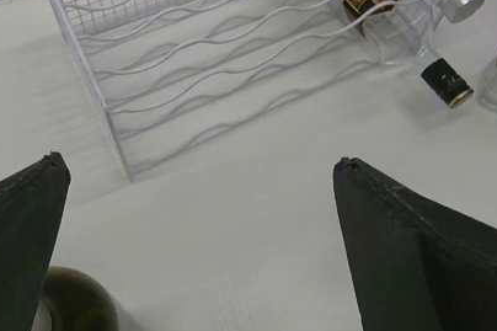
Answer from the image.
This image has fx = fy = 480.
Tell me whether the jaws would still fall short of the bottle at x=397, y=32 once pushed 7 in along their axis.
Yes
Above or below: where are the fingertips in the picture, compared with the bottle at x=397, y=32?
In the picture, the fingertips are below the bottle at x=397, y=32.
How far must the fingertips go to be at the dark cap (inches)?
Distance from the claw tips to the dark cap is estimated at 16.3 in.
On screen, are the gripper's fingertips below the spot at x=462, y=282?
No.
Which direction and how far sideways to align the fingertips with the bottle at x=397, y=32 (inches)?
For the fingers to line up with the bottle at x=397, y=32, the hand should shift 7.9 in right.
